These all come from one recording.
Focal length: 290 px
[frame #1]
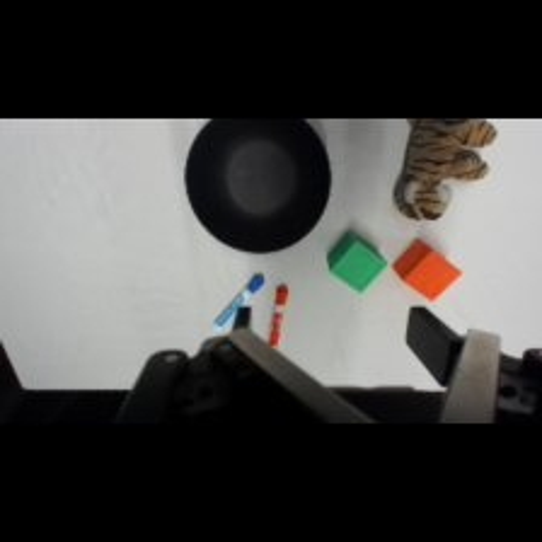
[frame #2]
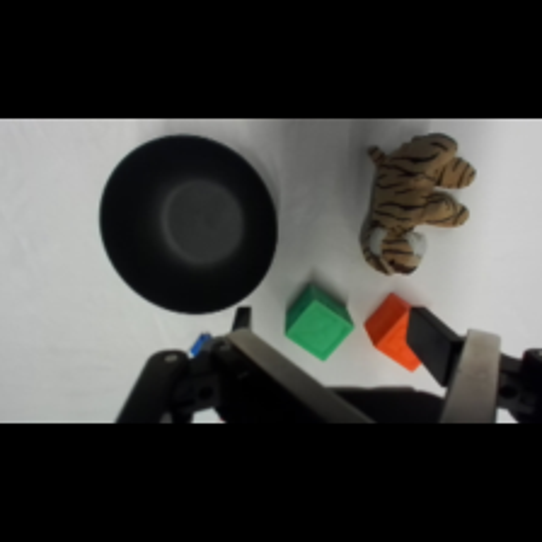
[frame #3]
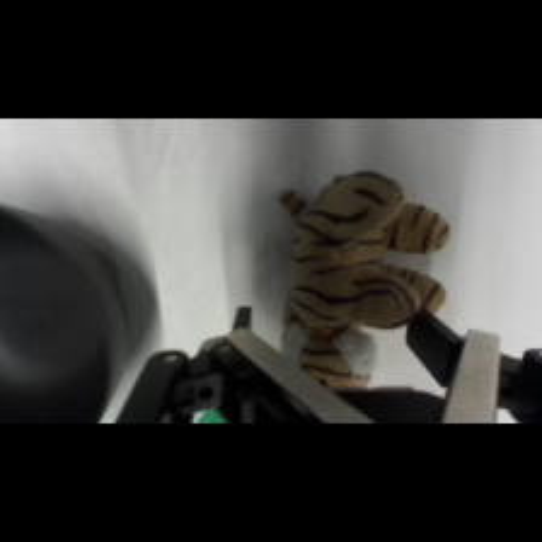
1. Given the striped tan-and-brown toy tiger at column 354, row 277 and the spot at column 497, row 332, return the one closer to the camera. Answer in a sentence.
Looking at the striped tan-and-brown toy tiger at column 354, row 277 and the spot at column 497, row 332, what sits nearer the lens is the striped tan-and-brown toy tiger at column 354, row 277.
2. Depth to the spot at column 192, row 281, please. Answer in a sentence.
From where the picture was taken, the spot at column 192, row 281 is about 208 millimeters away.
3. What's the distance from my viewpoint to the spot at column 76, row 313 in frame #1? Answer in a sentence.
The estimated depth of the spot at column 76, row 313 in frame #1 from the camera is 509 millimeters.
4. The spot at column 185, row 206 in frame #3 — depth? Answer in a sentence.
The distance from the camera to the spot at column 185, row 206 in frame #3 comes out to 198 millimeters.
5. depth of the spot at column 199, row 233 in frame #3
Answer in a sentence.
The depth of the spot at column 199, row 233 in frame #3 is 201 millimeters.
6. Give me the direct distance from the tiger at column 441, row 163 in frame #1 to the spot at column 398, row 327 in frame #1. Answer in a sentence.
The distance of the tiger at column 441, row 163 in frame #1 from the spot at column 398, row 327 in frame #1 is about 265 millimeters.
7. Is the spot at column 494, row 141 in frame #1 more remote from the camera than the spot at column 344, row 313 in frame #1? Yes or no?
No
